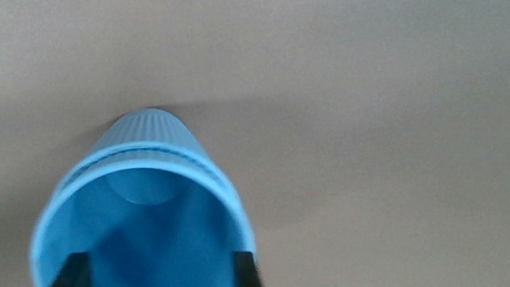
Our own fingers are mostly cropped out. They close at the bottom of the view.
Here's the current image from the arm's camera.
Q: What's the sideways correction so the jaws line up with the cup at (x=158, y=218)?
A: left by 0.007 metres
